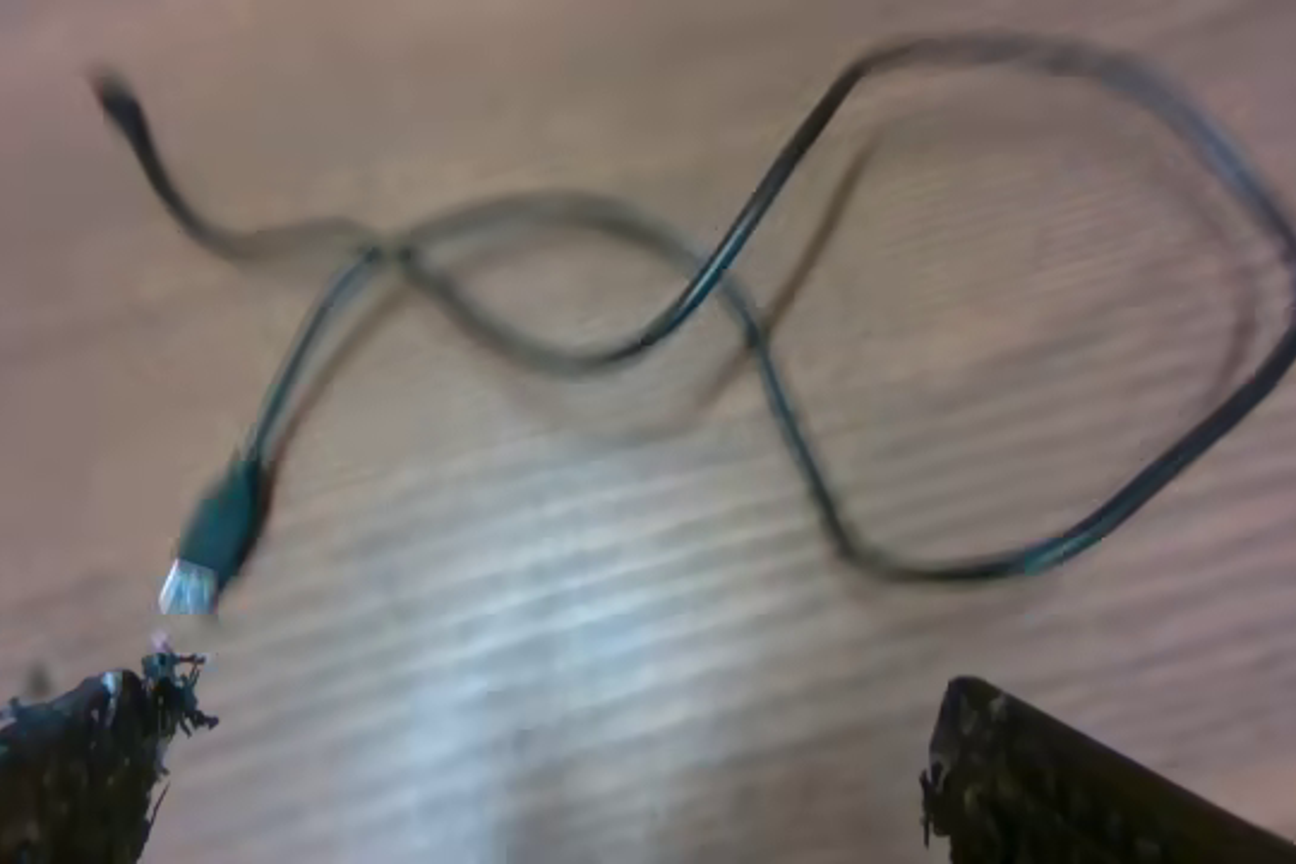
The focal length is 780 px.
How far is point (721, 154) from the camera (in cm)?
26.5
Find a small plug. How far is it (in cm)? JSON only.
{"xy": [224, 526], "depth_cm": 24.4}
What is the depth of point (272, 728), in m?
0.221
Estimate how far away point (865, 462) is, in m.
0.220
